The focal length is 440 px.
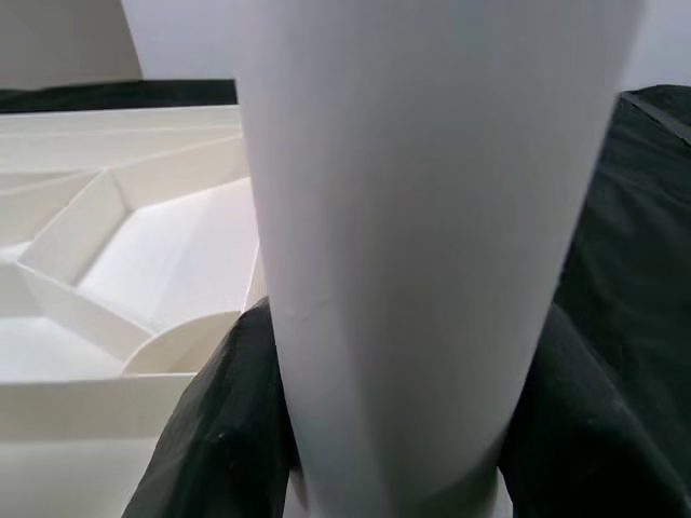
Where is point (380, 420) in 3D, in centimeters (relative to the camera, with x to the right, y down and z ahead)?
(0.4, 2.1, 5.5)

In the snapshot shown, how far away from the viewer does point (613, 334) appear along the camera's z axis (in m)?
0.26

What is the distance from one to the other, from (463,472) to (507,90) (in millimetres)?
50

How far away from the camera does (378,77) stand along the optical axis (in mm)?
47

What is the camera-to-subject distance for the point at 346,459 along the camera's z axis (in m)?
0.06

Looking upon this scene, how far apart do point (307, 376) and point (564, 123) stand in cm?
4.4

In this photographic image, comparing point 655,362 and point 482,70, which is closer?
point 482,70

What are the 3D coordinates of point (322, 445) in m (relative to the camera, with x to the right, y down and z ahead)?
(-0.003, 0.027, 0.061)

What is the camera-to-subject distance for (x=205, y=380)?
6.2cm

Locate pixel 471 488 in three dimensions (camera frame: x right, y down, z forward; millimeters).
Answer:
(18, 34, 63)

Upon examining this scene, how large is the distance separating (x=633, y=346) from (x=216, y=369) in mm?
270

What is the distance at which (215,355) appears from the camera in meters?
0.07

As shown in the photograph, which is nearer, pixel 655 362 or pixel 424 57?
pixel 424 57

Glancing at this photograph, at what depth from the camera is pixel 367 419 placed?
5.6 centimetres

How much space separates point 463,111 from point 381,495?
0.05 m

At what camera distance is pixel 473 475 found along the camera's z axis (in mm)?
62

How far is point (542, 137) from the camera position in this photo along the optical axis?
0.166 feet

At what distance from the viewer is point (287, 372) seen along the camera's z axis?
61 millimetres

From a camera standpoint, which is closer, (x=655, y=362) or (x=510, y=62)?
(x=510, y=62)
